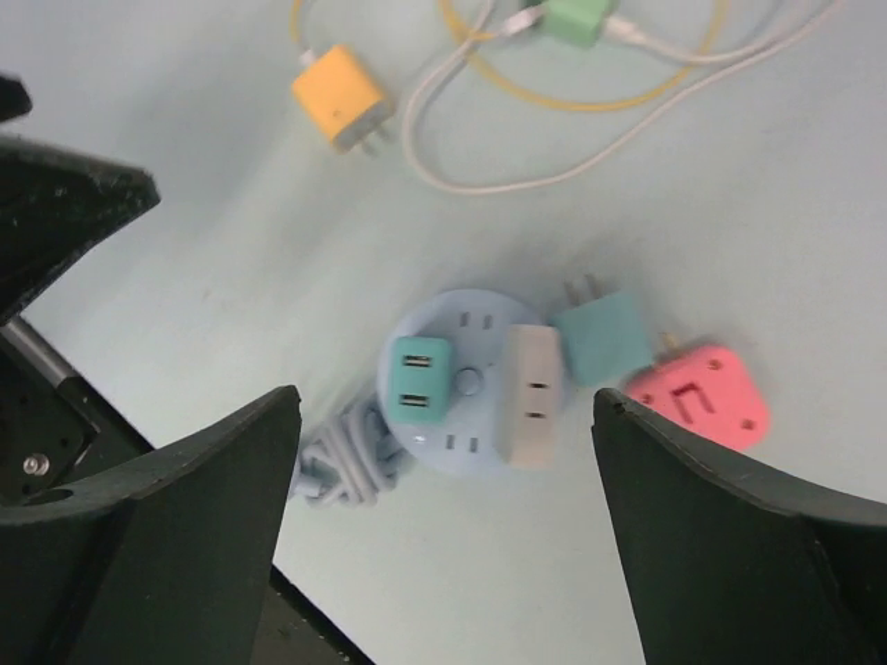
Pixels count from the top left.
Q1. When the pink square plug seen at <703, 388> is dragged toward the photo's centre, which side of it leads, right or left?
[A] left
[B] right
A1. A

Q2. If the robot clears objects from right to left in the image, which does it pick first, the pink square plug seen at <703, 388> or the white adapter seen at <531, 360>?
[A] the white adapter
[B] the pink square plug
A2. B

